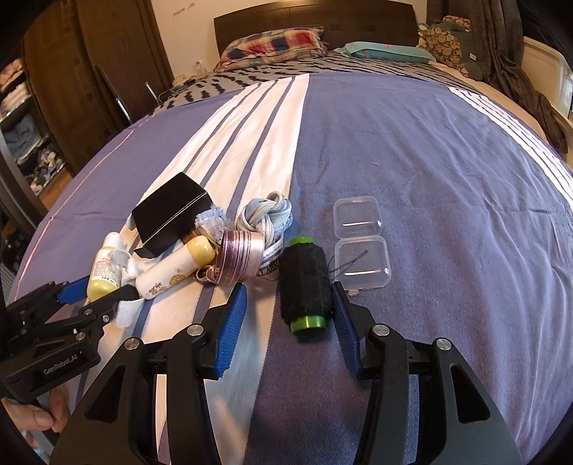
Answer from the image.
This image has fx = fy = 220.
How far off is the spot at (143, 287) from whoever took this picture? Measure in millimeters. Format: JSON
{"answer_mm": 133}

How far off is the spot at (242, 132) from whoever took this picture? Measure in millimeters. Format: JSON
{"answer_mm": 298}

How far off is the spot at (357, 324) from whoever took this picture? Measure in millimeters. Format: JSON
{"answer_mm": 78}

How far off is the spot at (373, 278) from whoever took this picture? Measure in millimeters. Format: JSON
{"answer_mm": 120}

